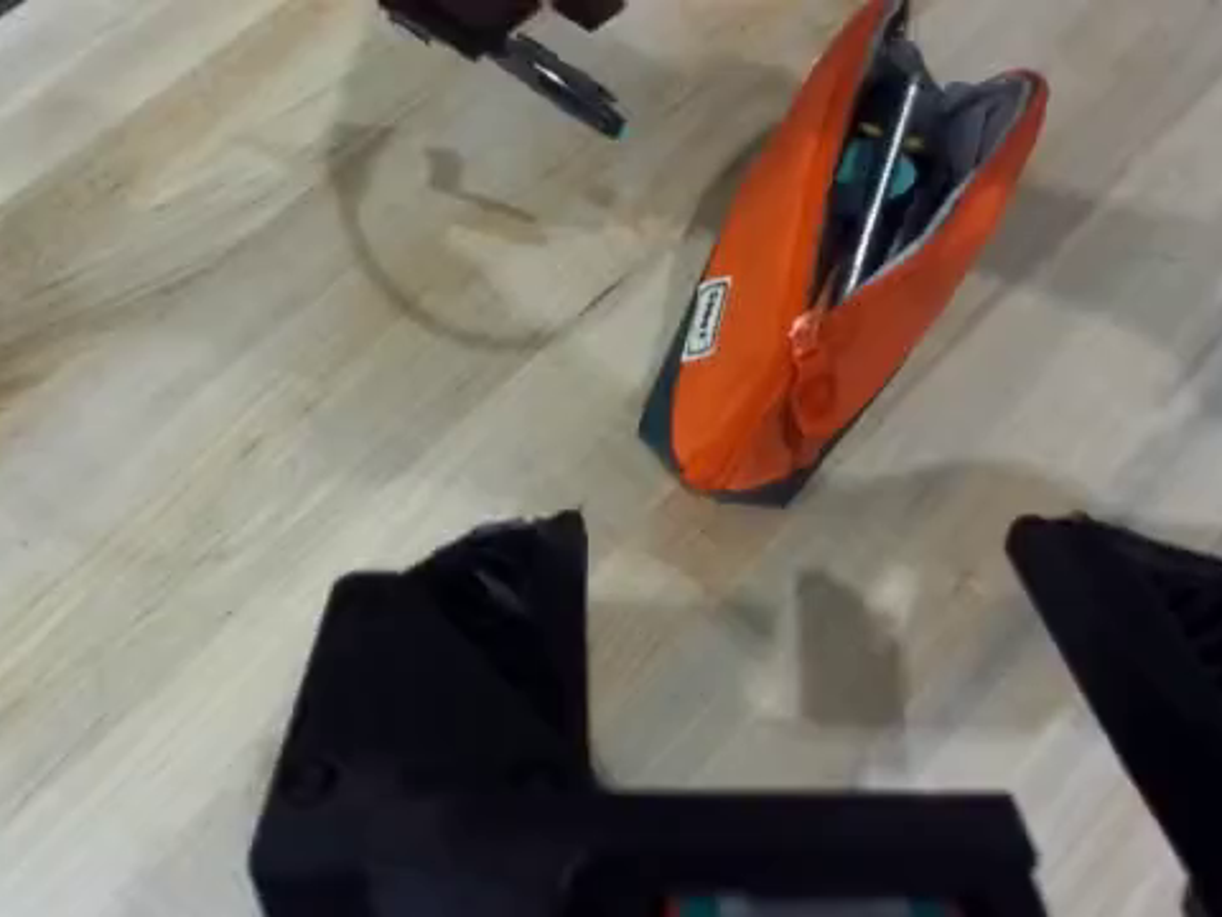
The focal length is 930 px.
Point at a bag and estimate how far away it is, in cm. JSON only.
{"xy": [782, 357], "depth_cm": 34.2}
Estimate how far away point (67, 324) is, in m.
0.43
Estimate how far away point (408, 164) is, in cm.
45.6
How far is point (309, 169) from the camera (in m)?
0.45
